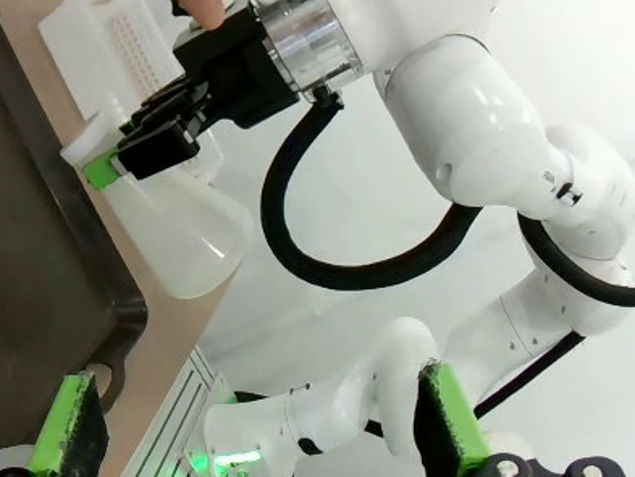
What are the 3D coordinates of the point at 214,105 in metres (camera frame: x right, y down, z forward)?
(-0.079, -0.102, 0.438)

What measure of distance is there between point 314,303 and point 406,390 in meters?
0.940

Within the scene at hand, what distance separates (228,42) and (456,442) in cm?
37.0

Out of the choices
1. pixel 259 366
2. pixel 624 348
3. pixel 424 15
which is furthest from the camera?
pixel 259 366

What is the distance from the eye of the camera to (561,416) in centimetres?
179.1

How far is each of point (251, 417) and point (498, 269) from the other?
995mm

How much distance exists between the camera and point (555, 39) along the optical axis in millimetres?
1358

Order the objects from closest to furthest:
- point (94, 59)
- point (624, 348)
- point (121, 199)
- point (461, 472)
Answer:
point (461, 472) < point (121, 199) < point (94, 59) < point (624, 348)

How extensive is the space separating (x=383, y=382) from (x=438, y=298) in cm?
87.4

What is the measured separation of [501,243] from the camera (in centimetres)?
168.6

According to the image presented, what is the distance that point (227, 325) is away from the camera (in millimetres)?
1874

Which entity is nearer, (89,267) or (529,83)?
(89,267)

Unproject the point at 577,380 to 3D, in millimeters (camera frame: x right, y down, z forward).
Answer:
(842, 457, 1729)

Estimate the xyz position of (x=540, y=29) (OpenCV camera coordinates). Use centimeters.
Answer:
(57.6, -51.2, 135.0)

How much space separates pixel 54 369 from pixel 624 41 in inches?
59.01

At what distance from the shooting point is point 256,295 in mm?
1820

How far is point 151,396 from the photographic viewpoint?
0.580 metres

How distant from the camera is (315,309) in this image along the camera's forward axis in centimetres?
182.3

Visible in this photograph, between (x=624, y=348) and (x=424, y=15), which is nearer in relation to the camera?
(x=424, y=15)

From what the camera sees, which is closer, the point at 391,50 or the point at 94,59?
the point at 391,50

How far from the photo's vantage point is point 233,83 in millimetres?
428

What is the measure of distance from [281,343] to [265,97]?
1.526 m

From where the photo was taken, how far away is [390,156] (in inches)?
61.25
